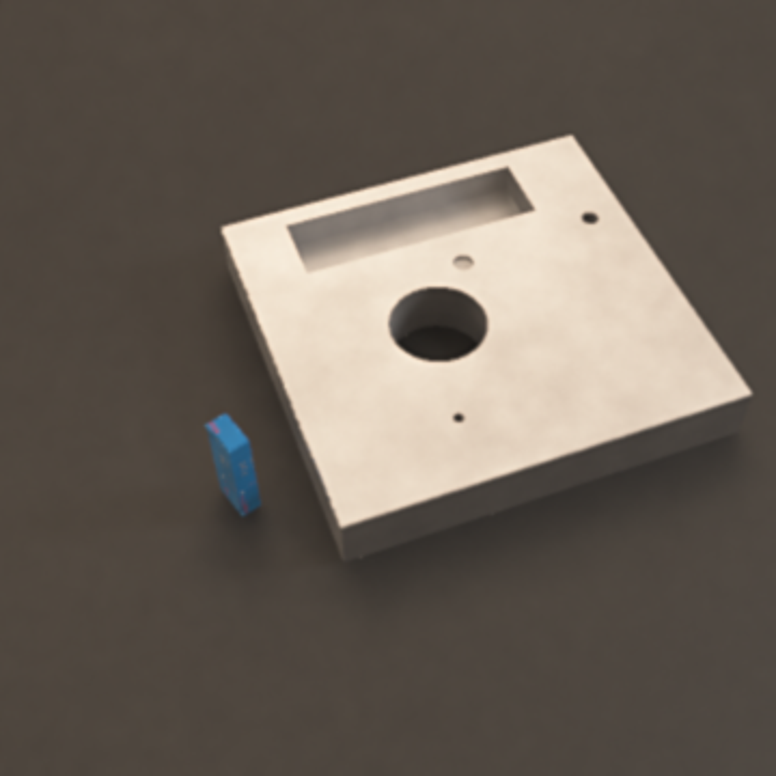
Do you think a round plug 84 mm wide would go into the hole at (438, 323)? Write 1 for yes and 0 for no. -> 0
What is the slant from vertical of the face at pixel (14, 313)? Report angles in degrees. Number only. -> 90
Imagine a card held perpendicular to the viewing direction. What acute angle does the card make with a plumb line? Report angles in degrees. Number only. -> 53
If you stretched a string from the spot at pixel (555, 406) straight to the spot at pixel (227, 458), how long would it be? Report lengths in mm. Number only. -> 161
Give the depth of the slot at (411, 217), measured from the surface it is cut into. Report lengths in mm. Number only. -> 18
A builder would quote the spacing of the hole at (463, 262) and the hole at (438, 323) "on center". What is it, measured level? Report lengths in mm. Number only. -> 45
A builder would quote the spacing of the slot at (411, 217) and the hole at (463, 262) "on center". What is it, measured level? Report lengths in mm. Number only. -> 44
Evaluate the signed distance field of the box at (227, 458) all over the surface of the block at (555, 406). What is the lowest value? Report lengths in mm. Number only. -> 28
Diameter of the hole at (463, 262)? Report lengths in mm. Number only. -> 11
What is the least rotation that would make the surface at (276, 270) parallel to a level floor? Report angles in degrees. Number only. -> 0
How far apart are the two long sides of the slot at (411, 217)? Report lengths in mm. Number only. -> 39
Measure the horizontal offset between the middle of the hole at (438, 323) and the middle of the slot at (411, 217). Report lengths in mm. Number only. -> 79
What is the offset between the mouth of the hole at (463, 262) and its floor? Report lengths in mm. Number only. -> 3
